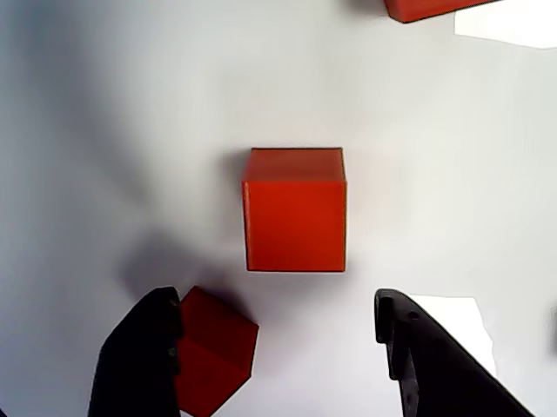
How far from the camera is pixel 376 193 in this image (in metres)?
0.119

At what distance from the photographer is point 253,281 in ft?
0.421

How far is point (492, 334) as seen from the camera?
0.137 m

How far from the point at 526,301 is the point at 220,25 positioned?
0.117 m

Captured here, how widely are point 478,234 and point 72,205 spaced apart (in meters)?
0.114

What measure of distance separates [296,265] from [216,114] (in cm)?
4.1

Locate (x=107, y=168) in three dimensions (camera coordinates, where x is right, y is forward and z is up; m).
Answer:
(-0.054, 0.116, 0.010)

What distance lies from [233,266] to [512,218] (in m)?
0.078

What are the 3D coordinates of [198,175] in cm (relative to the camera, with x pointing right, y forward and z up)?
(-2.8, 11.6, 0.8)

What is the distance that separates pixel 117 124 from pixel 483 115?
93 millimetres

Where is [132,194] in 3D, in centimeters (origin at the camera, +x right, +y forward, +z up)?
(-4.8, 11.8, 0.3)

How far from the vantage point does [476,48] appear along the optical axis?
0.105m

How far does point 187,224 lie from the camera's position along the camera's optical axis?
122 millimetres

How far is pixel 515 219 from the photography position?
0.122m

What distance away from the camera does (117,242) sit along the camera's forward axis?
12.4 cm

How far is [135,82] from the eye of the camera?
107mm

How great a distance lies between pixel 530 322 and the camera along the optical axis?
135mm
